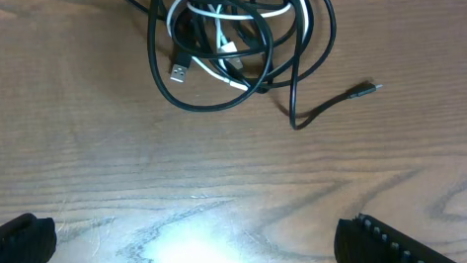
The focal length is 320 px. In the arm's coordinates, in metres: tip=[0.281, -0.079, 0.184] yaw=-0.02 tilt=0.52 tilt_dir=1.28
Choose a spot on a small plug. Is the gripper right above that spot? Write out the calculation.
Small plug: pixel (366, 88)
Where the gripper would land: (162, 167)
Offset right in the picture ≈ 0.193 m
Offset up in the picture ≈ 0.075 m
Picture right, in the arm's axes = (cos(yaw), sin(yaw)) = (cos(-0.02), sin(-0.02)) = (1.000, -0.020)
Picture up, in the arm's axes = (-sin(yaw), cos(yaw)) = (0.020, 1.000)
Move = offset right × picture right + offset up × picture up = 0.193 × (1.000, -0.020) + 0.075 × (0.020, 1.000) = (0.195, 0.071) m
Goal = tip + move = (0.281, -0.079) + (0.195, 0.071) = (0.476, -0.008) m
Length of the move = √(0.195² + 0.071²) = 0.208 m
Lined up (within 0.02 m)? 0.208 ≥ 0.02, so no
